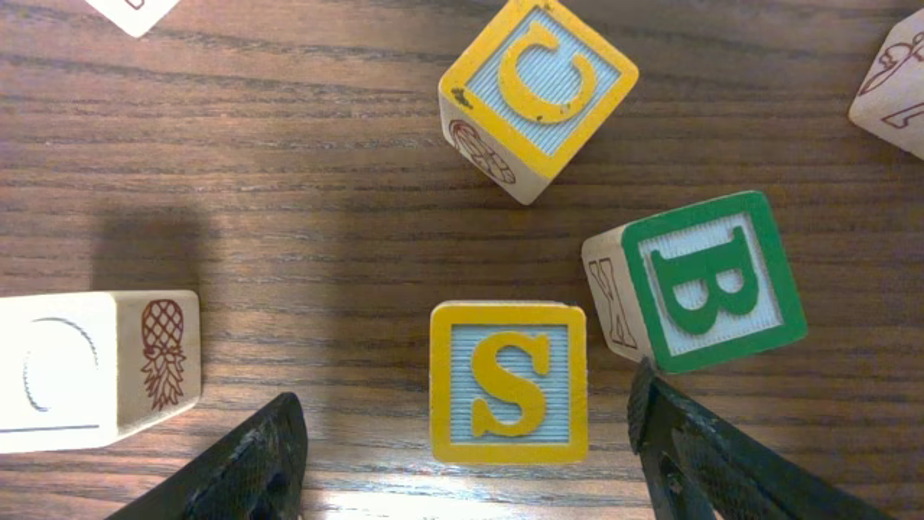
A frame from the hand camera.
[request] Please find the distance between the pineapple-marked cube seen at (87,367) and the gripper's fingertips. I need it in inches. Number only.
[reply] 2.9
